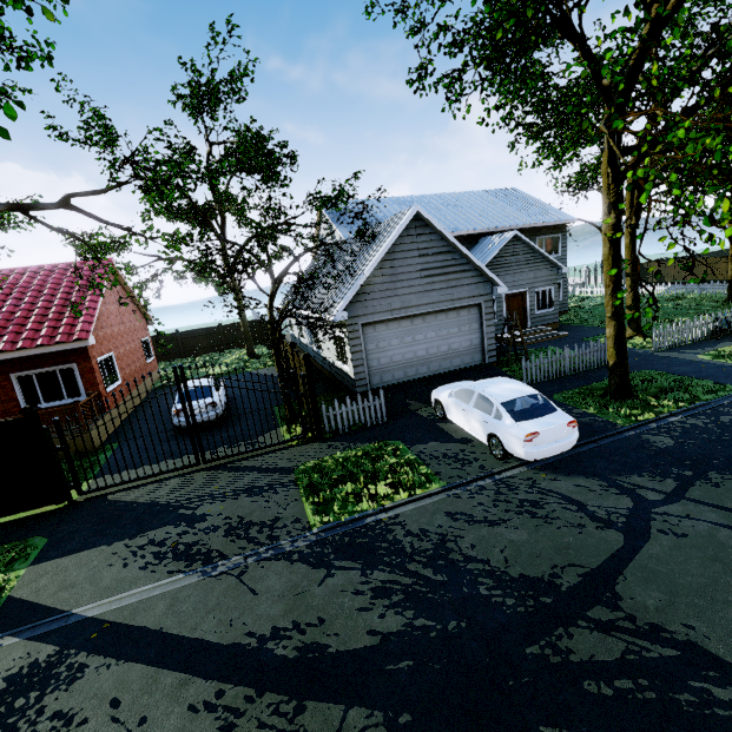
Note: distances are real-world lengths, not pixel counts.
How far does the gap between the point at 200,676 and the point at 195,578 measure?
2.00 meters

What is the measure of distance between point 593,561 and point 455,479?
3161 millimetres

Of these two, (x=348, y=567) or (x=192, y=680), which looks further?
(x=348, y=567)

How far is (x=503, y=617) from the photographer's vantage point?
510 cm

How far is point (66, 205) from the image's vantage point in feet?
30.2

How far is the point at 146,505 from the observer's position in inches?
358

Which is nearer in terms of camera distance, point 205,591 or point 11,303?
point 205,591

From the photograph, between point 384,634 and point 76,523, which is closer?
point 384,634

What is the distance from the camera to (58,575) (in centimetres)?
712

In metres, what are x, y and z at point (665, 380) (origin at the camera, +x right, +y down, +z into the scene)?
(9.67, 0.45, 12.16)

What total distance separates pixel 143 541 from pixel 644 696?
330 inches

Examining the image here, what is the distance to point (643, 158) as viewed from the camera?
8883mm

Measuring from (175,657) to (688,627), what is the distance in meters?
6.63

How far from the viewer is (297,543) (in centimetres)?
719

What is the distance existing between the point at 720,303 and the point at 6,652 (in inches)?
1304

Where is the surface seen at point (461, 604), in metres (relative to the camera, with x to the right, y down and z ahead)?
(1.36, 3.38, 5.39)

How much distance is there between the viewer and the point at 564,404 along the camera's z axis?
11592 millimetres

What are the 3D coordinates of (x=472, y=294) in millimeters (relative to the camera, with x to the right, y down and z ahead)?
(4084, -2774, 14469)

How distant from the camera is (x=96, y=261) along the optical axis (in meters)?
11.2

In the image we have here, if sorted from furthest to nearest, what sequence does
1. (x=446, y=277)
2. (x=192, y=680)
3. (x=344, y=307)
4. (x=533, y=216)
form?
(x=533, y=216), (x=446, y=277), (x=344, y=307), (x=192, y=680)

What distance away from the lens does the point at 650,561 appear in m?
5.64

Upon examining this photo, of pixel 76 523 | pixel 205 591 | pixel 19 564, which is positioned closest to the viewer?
pixel 205 591

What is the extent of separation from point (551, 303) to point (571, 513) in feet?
58.5
